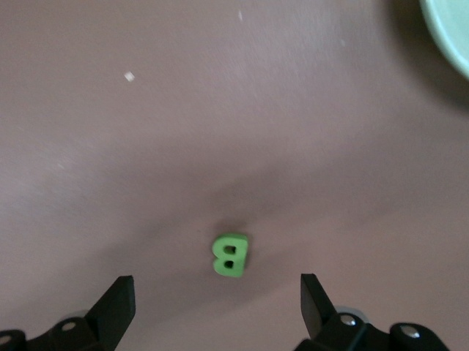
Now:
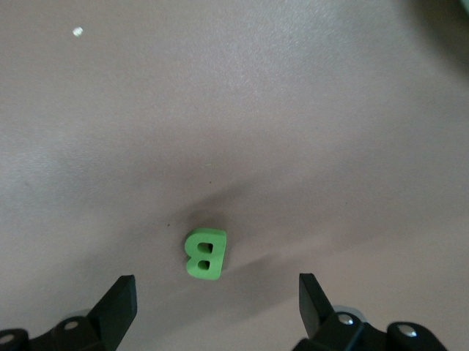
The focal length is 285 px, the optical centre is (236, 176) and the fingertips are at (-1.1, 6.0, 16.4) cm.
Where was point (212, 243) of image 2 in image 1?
[236, 245]
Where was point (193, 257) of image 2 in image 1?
[219, 257]
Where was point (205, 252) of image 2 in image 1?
[229, 253]
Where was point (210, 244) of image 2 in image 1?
[234, 247]
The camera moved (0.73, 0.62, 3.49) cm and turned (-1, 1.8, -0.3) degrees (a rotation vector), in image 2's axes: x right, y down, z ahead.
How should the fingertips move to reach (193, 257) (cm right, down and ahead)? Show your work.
Match in image 1: (219, 257)
Lens distortion: small
Corrected for the turn = (219, 257) rotated by (1, -1.8, 0.3) degrees = (210, 252)
Shift in x = 210 − 193 = 17 px
Pixels from centre = 210 − 236 = -26 px
Depth = (focal length × move right − pixels from centre × move ahead) / shift = (285 × 0.73 − (-26) × 3.49) / 17 = (208.05 − (-90.74)) / 17 = 298.79 / 17 = 17.6 cm
Right of the camera = (x − centre x) × depth / focal length = (193 − 236) × 17.6 / 285 = -2.7 cm
Down from the camera = (y − centre y) × depth / focal length = (257 − 176) × 17.6 / 285 = 5.0 cm
From the fingertips = (right, down, depth) − fingertips = (-2.7, 5.0, 17.6) − (-1.1, 6.0, 16.4) = (-1.6, -1.0, 1.2) cm
Between the fingers? maybe
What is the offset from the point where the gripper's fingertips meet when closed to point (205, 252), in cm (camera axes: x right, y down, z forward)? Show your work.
Match in image 1: (229, 253)
Lens distortion: small
Corrected for the turn = (229, 253) rotated by (1, -1.8, 0.3) degrees = (220, 248)
Shift in x = 220 − 205 = 15 px
Pixels from centre = 220 − 236 = -16 px
Depth = (focal length × move right − pixels from centre × move ahead) / shift = (285 × 0.73 − (-16) × 3.49) / 15 = (208.05 − (-55.84)) / 15 = 263.89 / 15 = 17.6 cm
Right of the camera = (x − centre x) × depth / focal length = (205 − 236) × 17.6 / 285 = -1.9 cm
Down from the camera = (y − centre y) × depth / focal length = (252 − 176) × 17.6 / 285 = 4.7 cm
From the fingertips = (right, down, depth) − fingertips = (-1.9, 4.7, 17.6) − (-1.1, 6.0, 16.4) = (-0.8, -1.3, 1.2) cm
Between the fingers? maybe
